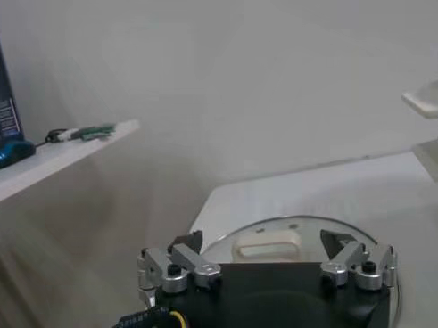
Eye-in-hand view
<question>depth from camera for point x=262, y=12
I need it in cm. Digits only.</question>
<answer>58</answer>
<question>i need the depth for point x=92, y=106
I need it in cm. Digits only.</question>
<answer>75</answer>
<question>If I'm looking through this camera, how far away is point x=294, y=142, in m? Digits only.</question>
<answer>0.65</answer>
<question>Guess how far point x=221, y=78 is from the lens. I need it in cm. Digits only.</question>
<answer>64</answer>
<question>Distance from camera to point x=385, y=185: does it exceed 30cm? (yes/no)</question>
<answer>yes</answer>
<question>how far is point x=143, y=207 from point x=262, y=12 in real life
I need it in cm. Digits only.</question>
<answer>57</answer>
